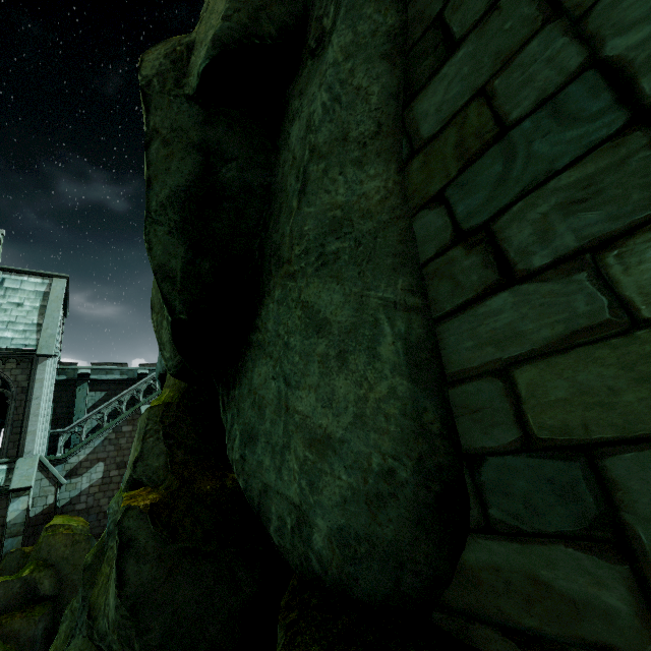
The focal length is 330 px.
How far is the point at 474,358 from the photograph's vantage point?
6.66 ft

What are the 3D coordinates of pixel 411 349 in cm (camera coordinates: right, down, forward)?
(61, 17, 232)

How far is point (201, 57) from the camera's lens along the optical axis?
4.04 metres

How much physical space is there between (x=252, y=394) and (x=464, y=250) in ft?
8.10

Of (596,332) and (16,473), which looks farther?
(16,473)

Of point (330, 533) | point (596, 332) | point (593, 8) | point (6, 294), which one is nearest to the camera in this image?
point (596, 332)

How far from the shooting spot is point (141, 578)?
4.20m

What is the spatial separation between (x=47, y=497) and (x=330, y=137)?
821 inches

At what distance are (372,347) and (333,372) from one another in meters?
0.43

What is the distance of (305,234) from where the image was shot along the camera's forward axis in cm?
319

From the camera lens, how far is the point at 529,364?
1.78m

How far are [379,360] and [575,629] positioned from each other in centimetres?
166

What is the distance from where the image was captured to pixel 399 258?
252cm

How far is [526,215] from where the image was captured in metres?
1.86

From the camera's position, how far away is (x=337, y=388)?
2.66 meters

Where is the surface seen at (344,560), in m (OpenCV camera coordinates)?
(0.14, 1.76, 2.44)

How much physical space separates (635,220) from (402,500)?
2.01 metres

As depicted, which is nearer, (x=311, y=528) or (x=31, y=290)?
(x=311, y=528)

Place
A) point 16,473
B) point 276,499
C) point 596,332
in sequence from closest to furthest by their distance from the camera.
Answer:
point 596,332, point 276,499, point 16,473

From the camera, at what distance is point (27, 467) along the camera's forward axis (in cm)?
1512

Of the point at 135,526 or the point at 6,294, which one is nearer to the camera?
the point at 135,526

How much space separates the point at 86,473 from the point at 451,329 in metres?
21.7

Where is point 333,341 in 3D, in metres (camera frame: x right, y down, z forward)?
(0.07, 0.13, 2.79)
